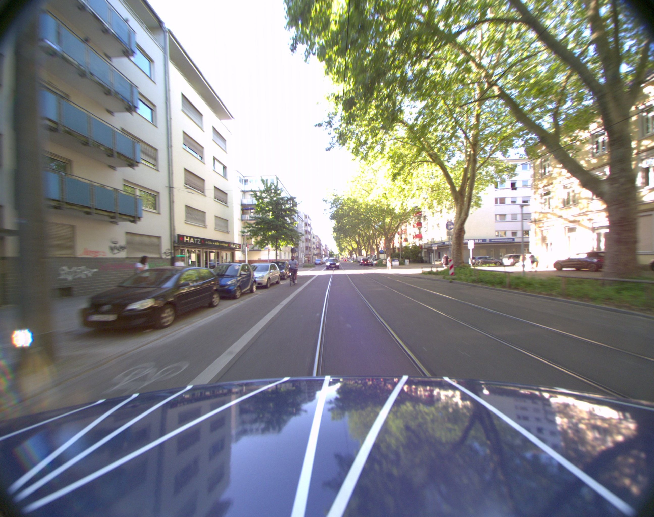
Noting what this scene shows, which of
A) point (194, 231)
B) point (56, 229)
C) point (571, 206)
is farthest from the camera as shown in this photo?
point (571, 206)

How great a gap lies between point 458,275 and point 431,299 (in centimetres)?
997

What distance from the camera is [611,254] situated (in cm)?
833

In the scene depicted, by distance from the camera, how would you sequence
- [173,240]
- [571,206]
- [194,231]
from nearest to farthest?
[173,240]
[194,231]
[571,206]

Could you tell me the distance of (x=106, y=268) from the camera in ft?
36.3

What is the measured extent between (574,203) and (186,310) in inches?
1196

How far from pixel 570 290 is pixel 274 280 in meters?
14.0

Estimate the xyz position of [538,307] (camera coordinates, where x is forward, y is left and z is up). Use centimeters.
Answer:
(763, -698, -152)

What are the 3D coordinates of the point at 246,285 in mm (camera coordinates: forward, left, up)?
(10761, 3834, -1127)

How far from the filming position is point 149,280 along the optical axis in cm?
619

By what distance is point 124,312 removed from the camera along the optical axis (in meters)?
4.87

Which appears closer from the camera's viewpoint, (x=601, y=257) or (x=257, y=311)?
(x=257, y=311)

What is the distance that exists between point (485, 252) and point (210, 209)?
1609 inches

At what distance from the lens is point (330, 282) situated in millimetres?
16426

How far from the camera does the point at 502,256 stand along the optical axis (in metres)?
38.3

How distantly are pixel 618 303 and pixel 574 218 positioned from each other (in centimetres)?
1888

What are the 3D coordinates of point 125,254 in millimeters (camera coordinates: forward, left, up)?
(12217, 10788, 368)

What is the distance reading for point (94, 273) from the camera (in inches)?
414

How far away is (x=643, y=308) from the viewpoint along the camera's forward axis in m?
6.52

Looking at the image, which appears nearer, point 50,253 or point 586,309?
point 586,309

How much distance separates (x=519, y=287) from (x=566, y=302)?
252 centimetres

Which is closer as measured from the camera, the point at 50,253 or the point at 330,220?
the point at 50,253

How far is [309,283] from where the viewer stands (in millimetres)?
16222
